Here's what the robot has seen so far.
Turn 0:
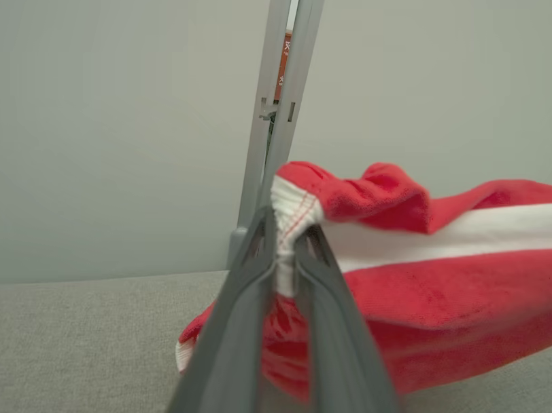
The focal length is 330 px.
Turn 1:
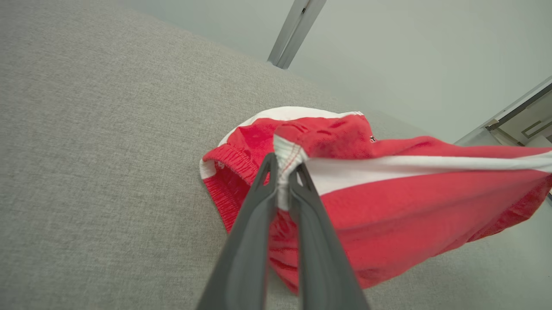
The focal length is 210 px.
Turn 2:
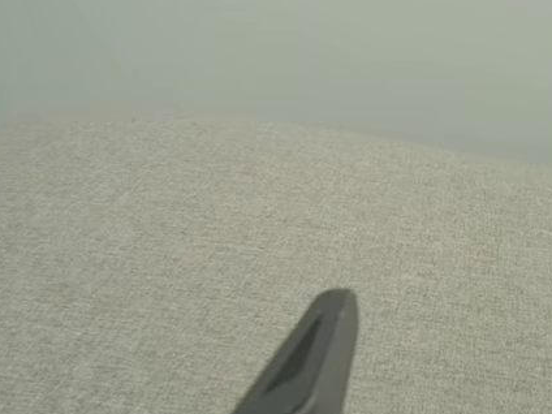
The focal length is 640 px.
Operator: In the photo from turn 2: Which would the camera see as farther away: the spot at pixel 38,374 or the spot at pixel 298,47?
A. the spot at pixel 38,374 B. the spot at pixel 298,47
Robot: B. the spot at pixel 298,47
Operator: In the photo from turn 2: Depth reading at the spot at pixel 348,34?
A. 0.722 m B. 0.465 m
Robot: A. 0.722 m
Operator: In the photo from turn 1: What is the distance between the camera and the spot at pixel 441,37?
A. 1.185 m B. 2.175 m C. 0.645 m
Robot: C. 0.645 m
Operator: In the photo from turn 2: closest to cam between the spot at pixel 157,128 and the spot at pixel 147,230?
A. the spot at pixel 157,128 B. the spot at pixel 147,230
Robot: B. the spot at pixel 147,230
